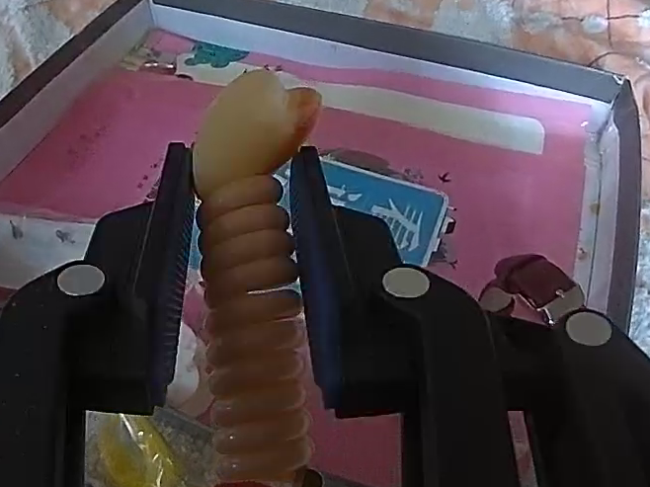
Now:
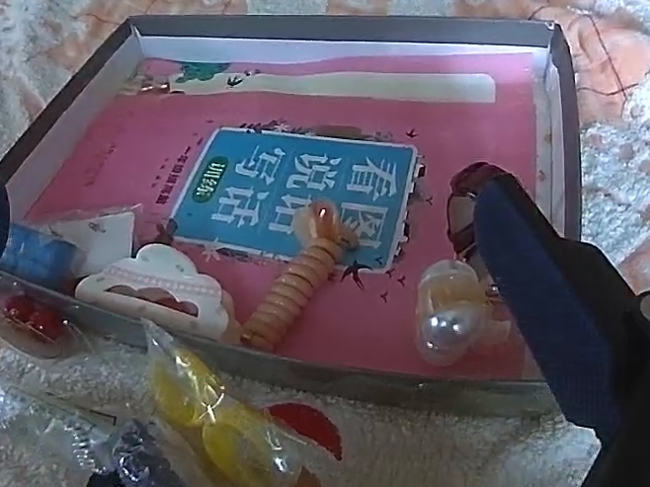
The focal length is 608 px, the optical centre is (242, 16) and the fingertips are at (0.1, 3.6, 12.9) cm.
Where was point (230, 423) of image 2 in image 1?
out of view
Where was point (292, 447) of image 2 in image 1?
out of view
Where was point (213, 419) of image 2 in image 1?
out of view
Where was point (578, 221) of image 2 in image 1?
[626, 324]
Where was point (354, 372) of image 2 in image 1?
[339, 481]
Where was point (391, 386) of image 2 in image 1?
out of view
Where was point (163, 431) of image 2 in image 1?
out of view
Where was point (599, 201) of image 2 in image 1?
[641, 298]
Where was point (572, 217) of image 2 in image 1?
[619, 317]
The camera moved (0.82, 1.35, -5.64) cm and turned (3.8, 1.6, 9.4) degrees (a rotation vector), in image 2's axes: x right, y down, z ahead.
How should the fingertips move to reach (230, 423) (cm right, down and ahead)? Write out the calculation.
In image 1: out of view, so can't triangulate
Depth by eye ≈ 18.5 cm
Right of the camera ≈ -0.4 cm
Down from the camera ≈ 14.8 cm
From the fingertips = (right, down, depth) − fingertips = (-0.4, 14.8, 18.5) − (0.1, 3.6, 12.9) = (-0.5, 11.2, 5.6) cm
Would the fingertips close on that exact spot? no
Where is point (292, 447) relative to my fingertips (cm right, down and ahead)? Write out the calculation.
In image 1: out of view, so can't triangulate
Depth by eye ≈ 17.0 cm
Right of the camera ≈ 1.8 cm
Down from the camera ≈ 14.9 cm
From the fingertips = (right, down, depth) − fingertips = (1.8, 14.9, 17.0) − (0.1, 3.6, 12.9) = (1.7, 11.3, 4.1) cm
Would the fingertips close on that exact spot? no
